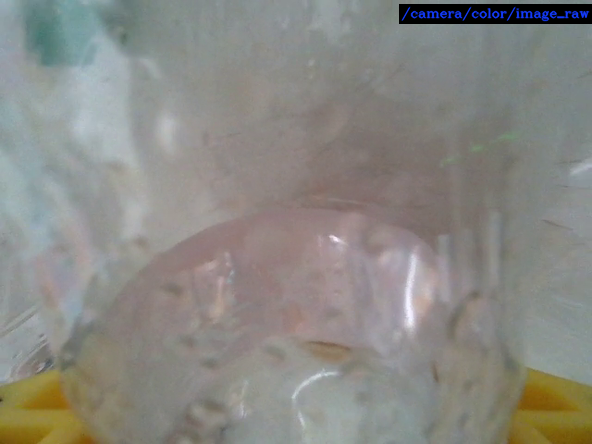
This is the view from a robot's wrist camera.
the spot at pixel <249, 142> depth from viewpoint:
11.4 cm
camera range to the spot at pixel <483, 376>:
7.1 cm
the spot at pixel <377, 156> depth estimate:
9.9 cm
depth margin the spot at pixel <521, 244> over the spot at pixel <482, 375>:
2.4 cm
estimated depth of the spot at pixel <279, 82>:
10.0 cm
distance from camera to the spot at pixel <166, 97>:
11.9 cm
